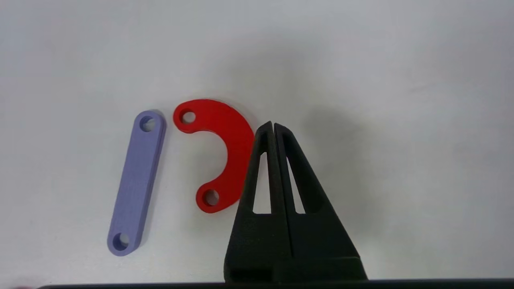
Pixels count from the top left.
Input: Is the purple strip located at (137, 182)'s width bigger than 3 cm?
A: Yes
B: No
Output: B
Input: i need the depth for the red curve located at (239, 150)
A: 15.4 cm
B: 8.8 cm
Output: A
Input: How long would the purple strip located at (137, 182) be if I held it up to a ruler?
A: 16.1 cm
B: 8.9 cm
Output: B
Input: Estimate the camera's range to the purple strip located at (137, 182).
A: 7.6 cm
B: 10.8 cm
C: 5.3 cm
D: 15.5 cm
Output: D
